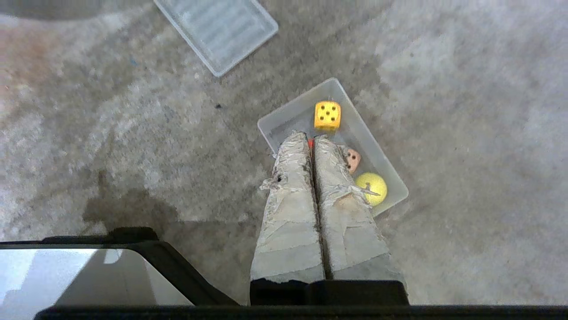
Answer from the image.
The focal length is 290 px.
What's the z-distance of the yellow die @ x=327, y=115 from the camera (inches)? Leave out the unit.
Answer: 22.6
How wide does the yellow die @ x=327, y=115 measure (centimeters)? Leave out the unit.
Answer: 5.3
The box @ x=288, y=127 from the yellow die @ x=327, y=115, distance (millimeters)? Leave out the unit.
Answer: 97
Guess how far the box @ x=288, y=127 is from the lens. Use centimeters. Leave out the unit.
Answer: 62.9
